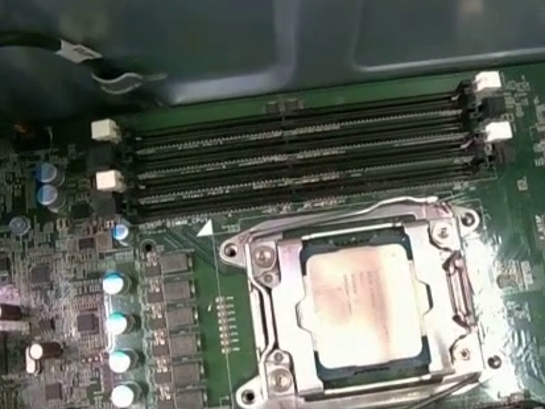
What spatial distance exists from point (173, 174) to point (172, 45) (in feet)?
0.17

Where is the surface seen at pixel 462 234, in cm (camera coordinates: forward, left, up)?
(20.6, -7.6, -1.2)

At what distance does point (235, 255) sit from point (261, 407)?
5.9 cm

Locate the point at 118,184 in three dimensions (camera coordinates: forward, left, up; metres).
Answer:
(0.196, 0.057, 0.007)

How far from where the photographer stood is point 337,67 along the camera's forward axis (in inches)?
8.38

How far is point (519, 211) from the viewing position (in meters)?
0.21

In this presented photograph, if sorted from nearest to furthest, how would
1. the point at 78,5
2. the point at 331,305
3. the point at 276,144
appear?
the point at 78,5 < the point at 331,305 < the point at 276,144

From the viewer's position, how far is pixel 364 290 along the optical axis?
0.637ft

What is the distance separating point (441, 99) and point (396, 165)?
3.3 centimetres

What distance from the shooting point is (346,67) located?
0.21 metres

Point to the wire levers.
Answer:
(413, 408)

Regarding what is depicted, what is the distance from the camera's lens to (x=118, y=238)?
20.2 centimetres

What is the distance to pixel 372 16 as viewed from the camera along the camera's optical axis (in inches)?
7.20

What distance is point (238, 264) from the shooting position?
0.20 m

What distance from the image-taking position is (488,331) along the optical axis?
197 millimetres

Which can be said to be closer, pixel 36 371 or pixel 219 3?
pixel 219 3

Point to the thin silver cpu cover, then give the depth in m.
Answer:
(273, 310), 0.197 m

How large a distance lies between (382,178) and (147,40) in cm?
10.1

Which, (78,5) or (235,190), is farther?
(235,190)

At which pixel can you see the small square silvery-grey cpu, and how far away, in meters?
(362,308), 0.192 meters
